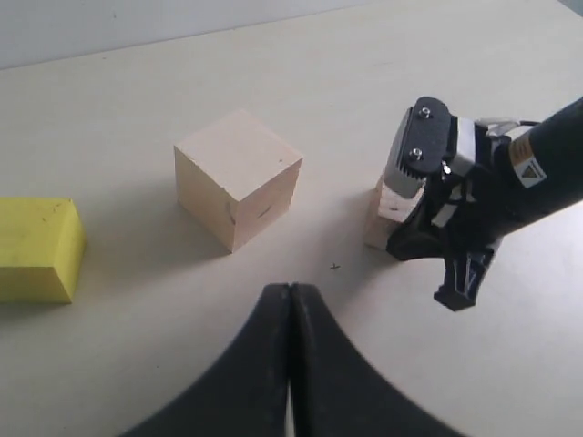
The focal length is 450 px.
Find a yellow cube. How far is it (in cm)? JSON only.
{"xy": [43, 240], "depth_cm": 32.7}
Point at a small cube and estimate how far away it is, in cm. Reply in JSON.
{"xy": [238, 170], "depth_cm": 37.0}
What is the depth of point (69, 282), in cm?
35.0
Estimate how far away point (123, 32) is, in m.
0.553
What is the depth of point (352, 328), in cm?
38.5
